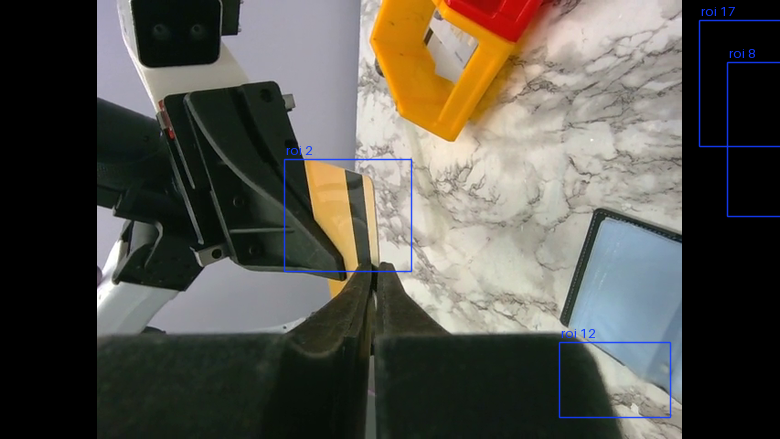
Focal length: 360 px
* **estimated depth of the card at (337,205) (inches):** 6.3
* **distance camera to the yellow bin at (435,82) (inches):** 17.1
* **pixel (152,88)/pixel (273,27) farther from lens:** pixel (273,27)
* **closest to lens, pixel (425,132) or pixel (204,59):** pixel (204,59)
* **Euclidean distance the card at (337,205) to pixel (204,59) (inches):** 4.9
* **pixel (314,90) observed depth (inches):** 29.3
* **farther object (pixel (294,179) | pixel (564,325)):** pixel (564,325)
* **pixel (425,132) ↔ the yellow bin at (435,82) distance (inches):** 3.2
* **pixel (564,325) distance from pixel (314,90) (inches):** 25.5
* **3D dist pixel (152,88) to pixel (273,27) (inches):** 23.3
